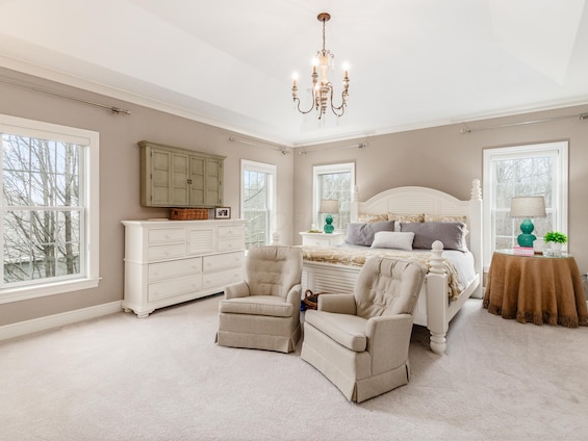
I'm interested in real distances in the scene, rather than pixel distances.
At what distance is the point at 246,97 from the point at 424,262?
3.12 meters

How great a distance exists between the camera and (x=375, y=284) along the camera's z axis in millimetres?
2777

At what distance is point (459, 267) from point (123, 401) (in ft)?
10.8

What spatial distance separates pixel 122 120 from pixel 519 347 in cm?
494

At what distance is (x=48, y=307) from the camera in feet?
11.2

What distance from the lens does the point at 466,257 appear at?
13.4ft

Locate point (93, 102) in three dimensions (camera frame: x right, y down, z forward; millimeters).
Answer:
(-2281, -1344, 3655)

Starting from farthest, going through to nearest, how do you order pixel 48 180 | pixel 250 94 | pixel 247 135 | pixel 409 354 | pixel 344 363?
pixel 247 135 > pixel 250 94 > pixel 48 180 > pixel 409 354 > pixel 344 363

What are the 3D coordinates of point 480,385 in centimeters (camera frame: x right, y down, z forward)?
(136, 120, 229)

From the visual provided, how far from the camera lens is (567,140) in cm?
405

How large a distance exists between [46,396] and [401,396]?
2407 mm

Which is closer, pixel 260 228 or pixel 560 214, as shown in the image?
pixel 560 214

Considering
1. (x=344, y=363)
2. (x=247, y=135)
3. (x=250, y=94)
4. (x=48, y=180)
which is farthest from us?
(x=247, y=135)

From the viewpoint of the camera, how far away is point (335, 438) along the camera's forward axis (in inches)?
69.6

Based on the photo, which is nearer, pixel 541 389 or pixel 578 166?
pixel 541 389

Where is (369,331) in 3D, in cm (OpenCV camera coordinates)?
(52, 76, 217)

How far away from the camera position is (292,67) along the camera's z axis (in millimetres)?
3635

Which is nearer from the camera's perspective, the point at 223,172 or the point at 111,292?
the point at 111,292

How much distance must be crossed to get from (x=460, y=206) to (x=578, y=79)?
1.92 metres

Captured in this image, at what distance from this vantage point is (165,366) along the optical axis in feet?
8.50

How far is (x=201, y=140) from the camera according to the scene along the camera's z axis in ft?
16.0

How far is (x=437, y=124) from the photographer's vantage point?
4.96m

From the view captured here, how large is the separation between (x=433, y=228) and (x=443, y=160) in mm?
1285
